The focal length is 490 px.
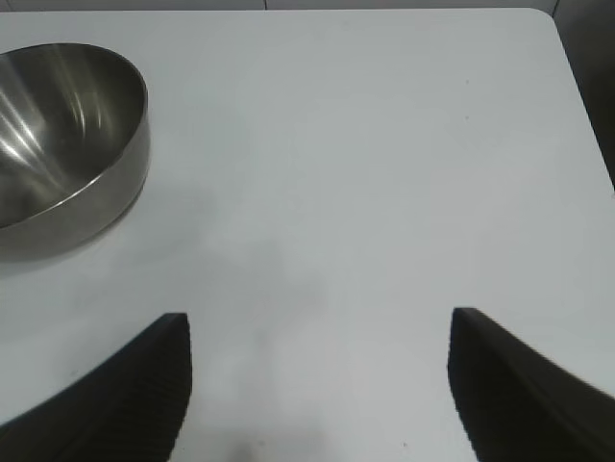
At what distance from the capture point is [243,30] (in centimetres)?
54.8

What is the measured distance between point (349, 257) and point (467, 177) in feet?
0.402

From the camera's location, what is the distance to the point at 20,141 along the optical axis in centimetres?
40.7

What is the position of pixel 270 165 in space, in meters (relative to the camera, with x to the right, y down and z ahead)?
(-0.034, -0.047, 0.415)

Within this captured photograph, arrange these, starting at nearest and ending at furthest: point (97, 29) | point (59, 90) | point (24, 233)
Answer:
point (24, 233) < point (59, 90) < point (97, 29)

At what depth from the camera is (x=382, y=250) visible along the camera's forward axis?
358 mm

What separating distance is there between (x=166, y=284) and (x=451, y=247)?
0.205 metres

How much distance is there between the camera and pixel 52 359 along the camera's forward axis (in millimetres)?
318

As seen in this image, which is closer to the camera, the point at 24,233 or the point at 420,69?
the point at 24,233

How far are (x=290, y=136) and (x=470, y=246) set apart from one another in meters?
0.181

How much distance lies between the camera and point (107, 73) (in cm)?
39.4

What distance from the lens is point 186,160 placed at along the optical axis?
1.388 ft

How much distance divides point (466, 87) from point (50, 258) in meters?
0.386

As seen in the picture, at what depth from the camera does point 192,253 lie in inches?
14.31

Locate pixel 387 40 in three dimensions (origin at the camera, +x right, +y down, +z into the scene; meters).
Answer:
(0.081, -0.189, 0.523)

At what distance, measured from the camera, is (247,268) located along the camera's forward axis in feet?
1.161

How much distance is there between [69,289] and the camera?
349 millimetres

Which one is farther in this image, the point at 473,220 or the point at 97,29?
the point at 97,29

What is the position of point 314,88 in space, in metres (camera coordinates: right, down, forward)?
(0.004, -0.128, 0.477)

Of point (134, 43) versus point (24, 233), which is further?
point (134, 43)

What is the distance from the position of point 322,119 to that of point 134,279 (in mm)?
213

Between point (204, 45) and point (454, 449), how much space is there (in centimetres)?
44.8

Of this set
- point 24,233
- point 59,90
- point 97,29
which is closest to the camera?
point 24,233
